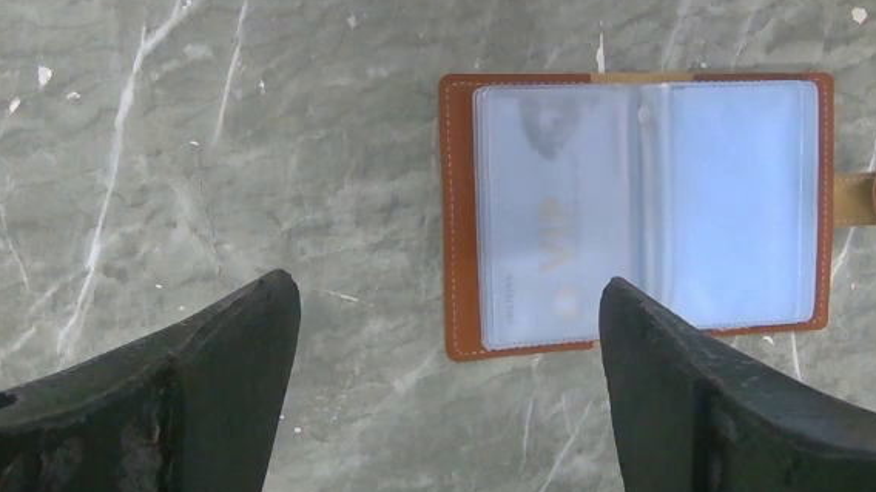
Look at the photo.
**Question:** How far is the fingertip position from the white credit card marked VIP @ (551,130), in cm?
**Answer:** 10.7

